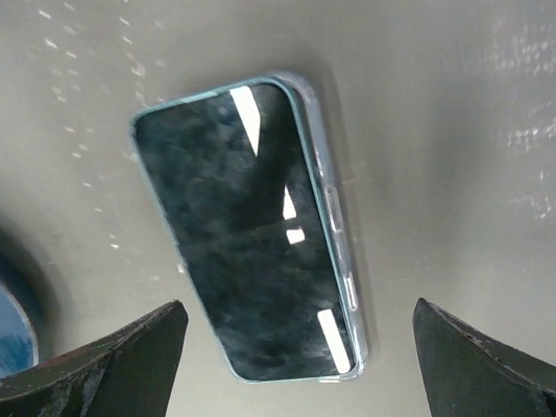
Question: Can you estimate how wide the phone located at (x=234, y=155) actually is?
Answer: Roughly 3.0 inches

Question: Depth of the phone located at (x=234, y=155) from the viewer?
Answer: Roughly 6.4 inches

